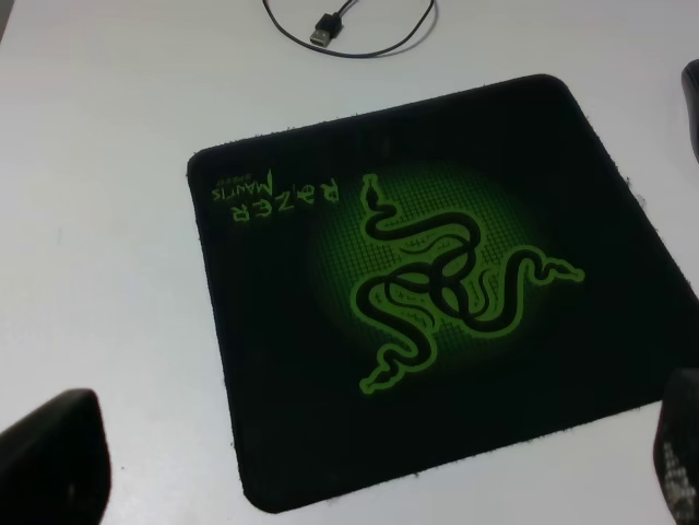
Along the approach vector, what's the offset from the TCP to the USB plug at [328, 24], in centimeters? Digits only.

44.5

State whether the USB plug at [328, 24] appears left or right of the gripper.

left

